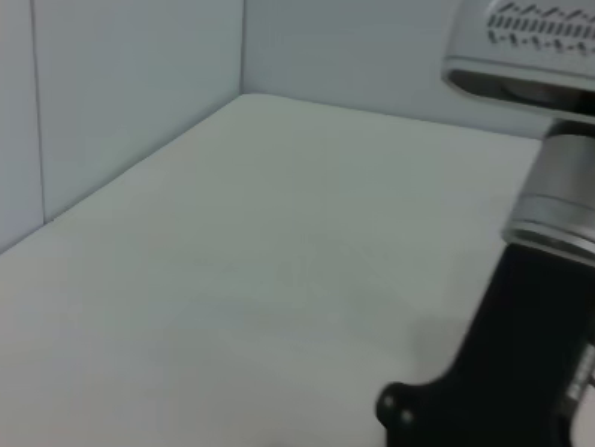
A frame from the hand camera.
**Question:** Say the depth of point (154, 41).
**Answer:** The depth is 0.815m.

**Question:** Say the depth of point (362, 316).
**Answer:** The depth is 0.627m.

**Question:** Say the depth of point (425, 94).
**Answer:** The depth is 0.982m.

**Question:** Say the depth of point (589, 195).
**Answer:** The depth is 0.366m.

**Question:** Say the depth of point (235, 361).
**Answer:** The depth is 0.567m.

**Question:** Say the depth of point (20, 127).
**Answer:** The depth is 0.651m.

